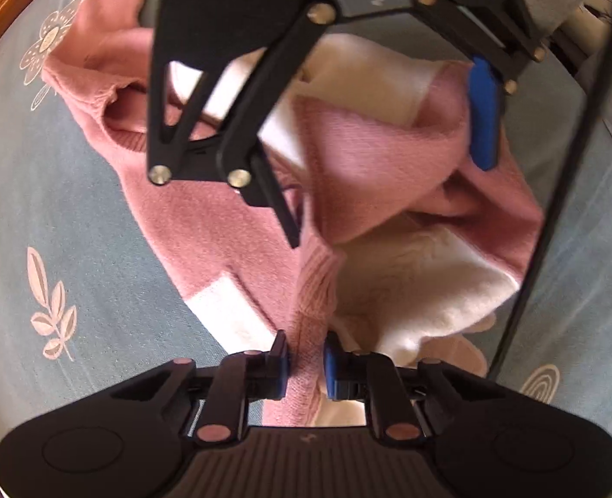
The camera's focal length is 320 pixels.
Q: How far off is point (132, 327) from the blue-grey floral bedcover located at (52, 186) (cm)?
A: 15.8 centimeters
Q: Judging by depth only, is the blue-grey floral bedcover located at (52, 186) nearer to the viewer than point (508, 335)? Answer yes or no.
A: no
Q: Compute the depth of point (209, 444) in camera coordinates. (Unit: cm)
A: 5.6 centimeters
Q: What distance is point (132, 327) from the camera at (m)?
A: 0.199 meters
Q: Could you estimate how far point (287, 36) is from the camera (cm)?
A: 6.5 centimeters
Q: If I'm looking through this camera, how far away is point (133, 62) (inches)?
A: 6.9 inches
